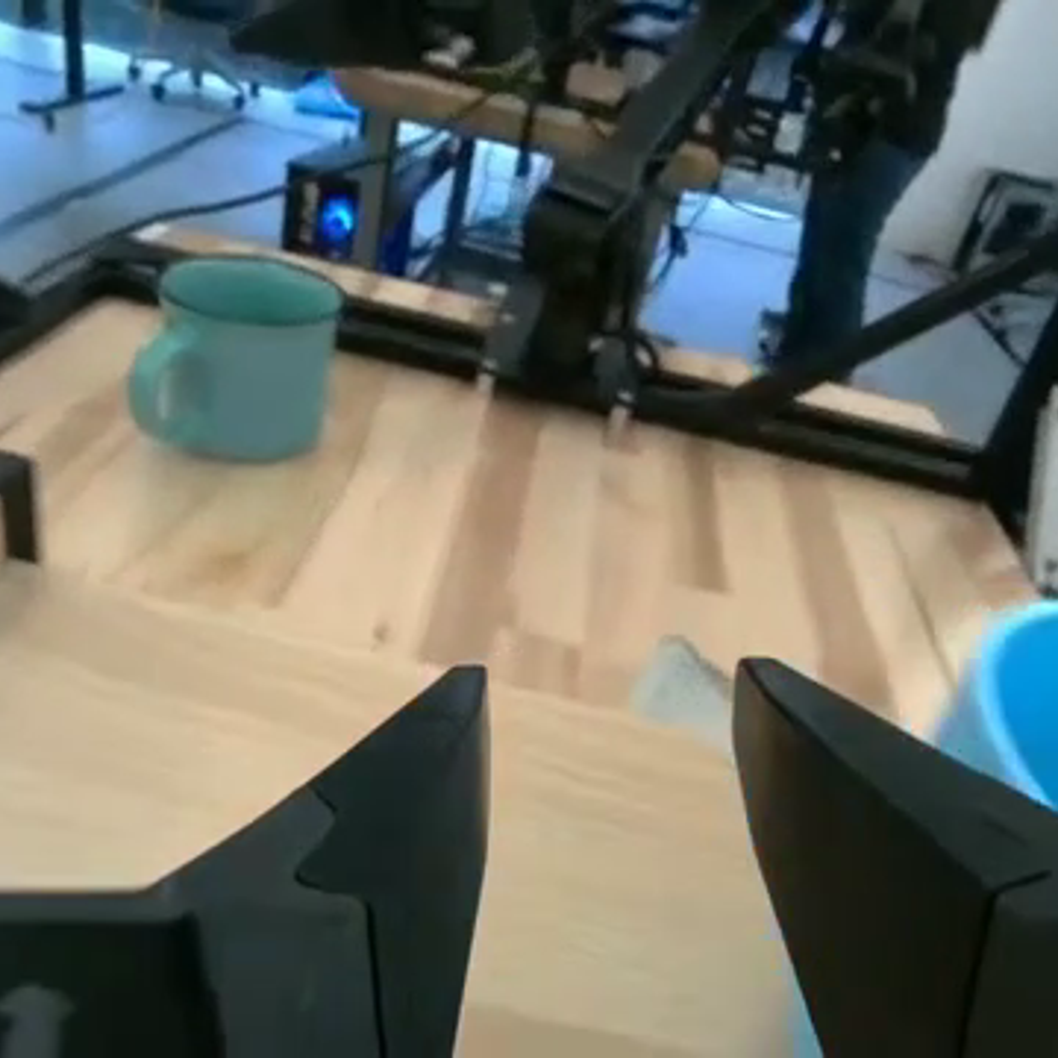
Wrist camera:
To pick up the teal mug, how wide is it across?
Answer:
0.101 metres
From where this photo was taken, how far away is the teal mug?
Answer:
0.548 metres
